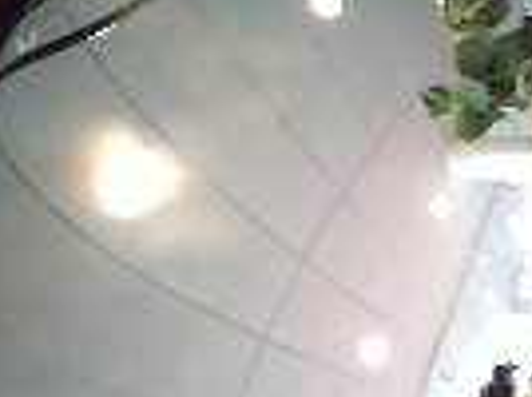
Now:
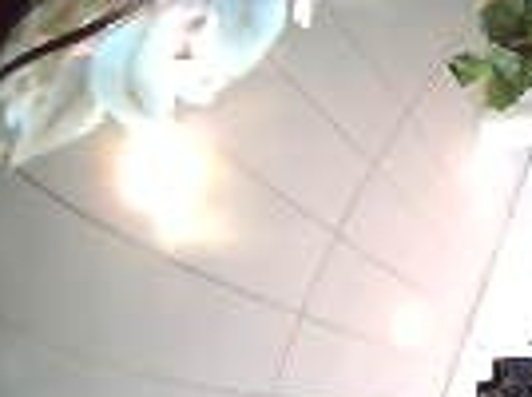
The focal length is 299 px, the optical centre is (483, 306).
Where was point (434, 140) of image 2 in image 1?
[404, 171]
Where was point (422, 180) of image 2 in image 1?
[391, 210]
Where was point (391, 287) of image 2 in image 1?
[357, 316]
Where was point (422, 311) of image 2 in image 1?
[389, 341]
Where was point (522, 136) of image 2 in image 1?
[487, 170]
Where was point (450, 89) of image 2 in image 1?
[420, 121]
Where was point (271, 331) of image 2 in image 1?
[235, 356]
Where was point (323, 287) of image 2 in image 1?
[289, 313]
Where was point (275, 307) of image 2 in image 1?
[240, 332]
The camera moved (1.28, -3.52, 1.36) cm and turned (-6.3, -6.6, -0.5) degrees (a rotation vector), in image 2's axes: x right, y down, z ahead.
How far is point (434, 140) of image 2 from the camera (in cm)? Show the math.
Match in image 1: (404, 171)
Lens distortion: too large to triangulate
Depth by eye ≈ 237.6 cm
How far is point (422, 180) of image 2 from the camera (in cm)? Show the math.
Match in image 1: (391, 210)
Lens distortion: too large to triangulate
Depth by eye ≈ 235.6 cm
